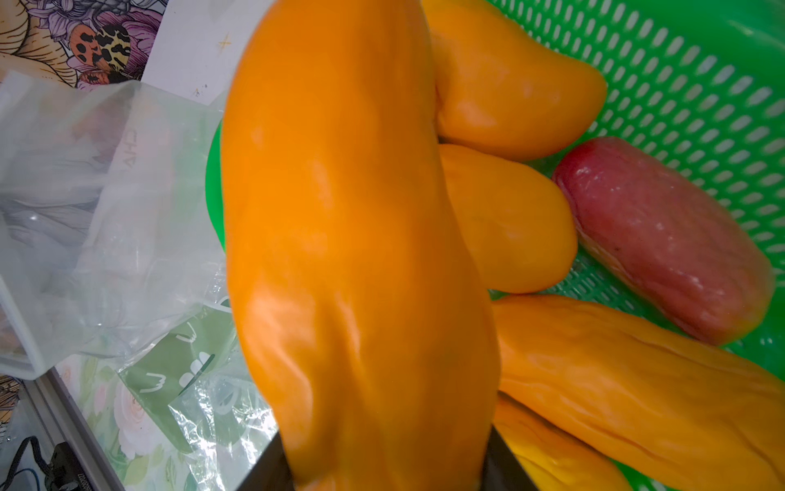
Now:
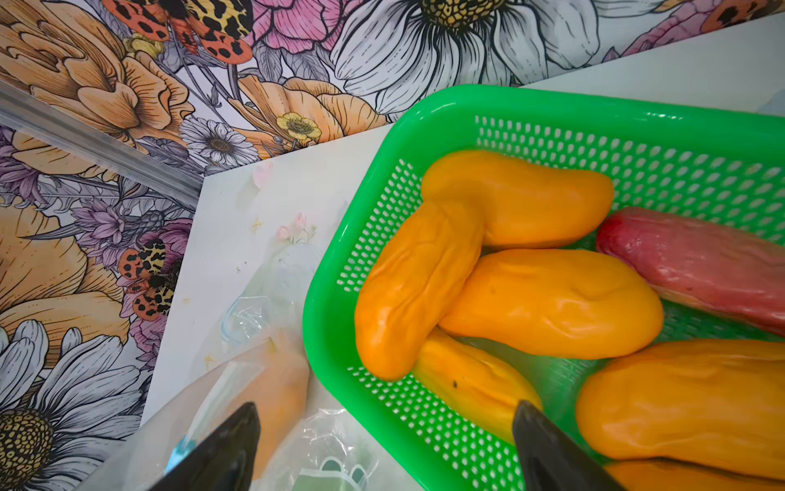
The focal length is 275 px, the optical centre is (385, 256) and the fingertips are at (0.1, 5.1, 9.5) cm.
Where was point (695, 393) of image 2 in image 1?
[553, 345]
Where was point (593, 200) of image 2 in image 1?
[571, 110]
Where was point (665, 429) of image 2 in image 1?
[514, 370]
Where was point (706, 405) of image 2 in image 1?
[555, 360]
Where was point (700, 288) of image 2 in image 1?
[628, 251]
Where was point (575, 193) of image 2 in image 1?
[555, 94]
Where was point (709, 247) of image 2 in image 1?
[664, 207]
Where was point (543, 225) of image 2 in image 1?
[504, 126]
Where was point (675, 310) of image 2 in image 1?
[585, 264]
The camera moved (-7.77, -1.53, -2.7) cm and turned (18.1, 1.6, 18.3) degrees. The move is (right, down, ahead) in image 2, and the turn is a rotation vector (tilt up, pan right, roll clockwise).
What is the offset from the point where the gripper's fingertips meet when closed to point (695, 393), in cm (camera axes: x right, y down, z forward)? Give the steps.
In image 1: (553, 345)
Lens distortion: small
With the camera's turn undone = (553, 345) rotated by (-18.1, -1.6, -18.3) degrees = (600, 383)
Disparity in x = 600 - 695 = -95 px
Pixels from centre = 600 - 385 = 215 px
Depth = (focal length * move right - pixels from centre * move ahead) / disparity = (275 * (-7.77) - 215 * (-2.7)) / (-95) = (-2136.75 - (-580.5)) / (-95) = -1556.25 / (-95) = 16.4 cm
Right of the camera: about 18.6 cm
Down from the camera: about 7.6 cm
Offset = (right, down, depth) - fingertips = (18.6, 7.6, 16.4) - (0.1, 5.1, 9.5) = (18.5, 2.5, 6.9) cm
Would closing now pinch that exact spot? no
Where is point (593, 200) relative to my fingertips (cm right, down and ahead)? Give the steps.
In image 1: (571, 110)
Lens distortion: small
With the camera's turn undone = (571, 110) rotated by (-18.1, -1.6, -18.3) degrees = (503, 167)
Disparity in x = 503 - 593 = -90 px
Pixels from centre = 503 - 385 = 118 px
Depth = (focal length * move right - pixels from centre * move ahead) / disparity = (275 * (-7.77) - 118 * (-2.7)) / (-90) = (-2136.75 - (-318.6)) / (-90) = -1818.15 / (-90) = 20.2 cm
Right of the camera: about 15.3 cm
Down from the camera: about -3.8 cm
Offset = (right, down, depth) - fingertips = (15.3, -3.8, 20.2) - (0.1, 5.1, 9.5) = (15.2, -8.9, 10.7) cm
Would closing now pinch that exact spot? no
